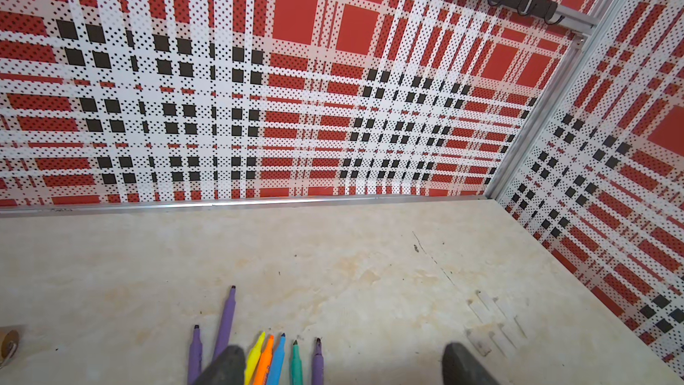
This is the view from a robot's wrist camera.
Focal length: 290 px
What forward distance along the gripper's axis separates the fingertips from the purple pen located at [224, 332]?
roughly 20.9 cm

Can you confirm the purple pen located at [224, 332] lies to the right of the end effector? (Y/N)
N

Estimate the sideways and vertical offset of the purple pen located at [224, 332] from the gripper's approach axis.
left by 15.9 cm, then down by 24.2 cm

